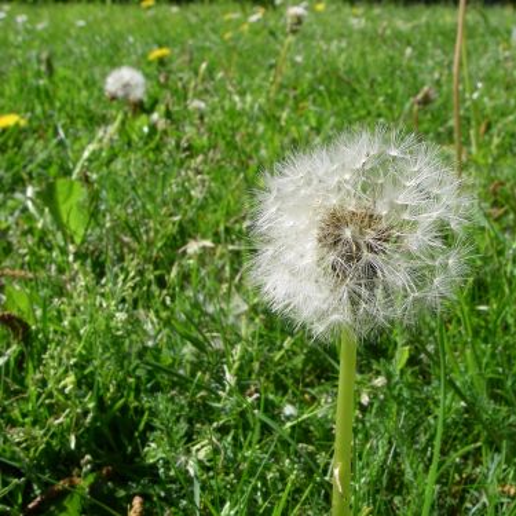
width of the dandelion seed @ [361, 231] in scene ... 49 millimeters.
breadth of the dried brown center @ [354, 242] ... 17 millimeters.
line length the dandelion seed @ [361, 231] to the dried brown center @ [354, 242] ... 3 millimeters.
